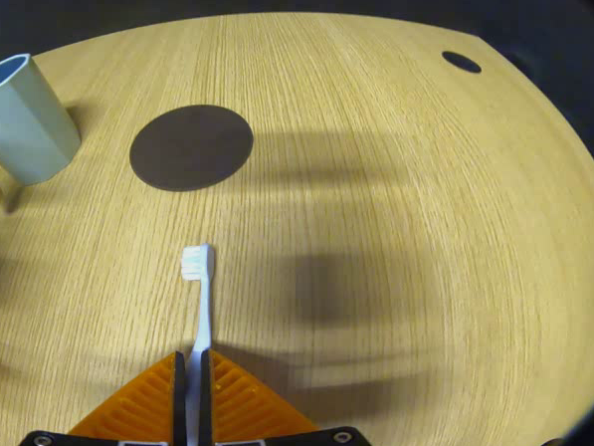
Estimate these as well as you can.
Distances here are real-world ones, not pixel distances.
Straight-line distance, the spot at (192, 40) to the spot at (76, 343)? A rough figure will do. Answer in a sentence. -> The direct distance between the spot at (192, 40) and the spot at (76, 343) works out to 37cm.
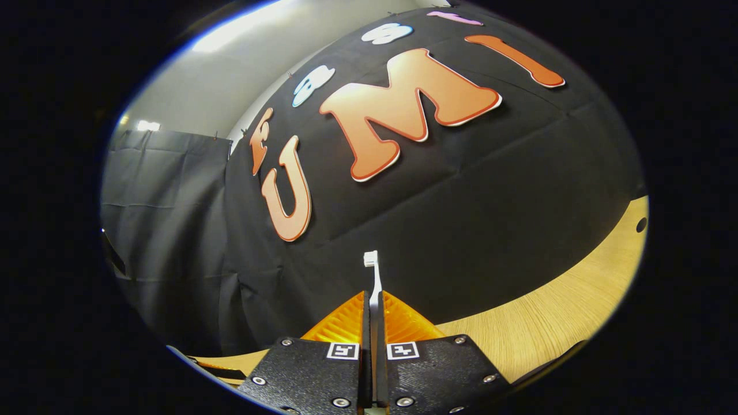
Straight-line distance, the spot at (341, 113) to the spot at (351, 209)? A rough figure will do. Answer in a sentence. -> The direct distance between the spot at (341, 113) and the spot at (351, 209) works out to 26cm.
